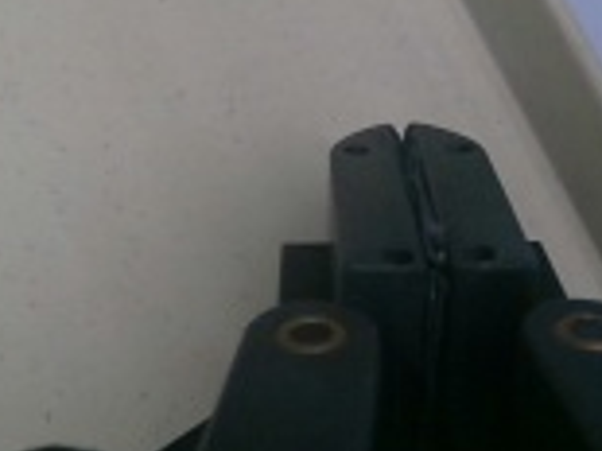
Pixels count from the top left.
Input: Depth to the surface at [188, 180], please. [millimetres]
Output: 119 millimetres.
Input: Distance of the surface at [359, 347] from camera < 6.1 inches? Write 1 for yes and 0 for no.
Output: 1
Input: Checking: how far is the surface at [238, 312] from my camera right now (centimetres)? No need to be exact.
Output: 12 centimetres.
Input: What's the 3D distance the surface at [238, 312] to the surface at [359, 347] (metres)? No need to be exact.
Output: 0.05 metres.
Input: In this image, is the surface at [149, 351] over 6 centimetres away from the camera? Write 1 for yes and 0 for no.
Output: 1
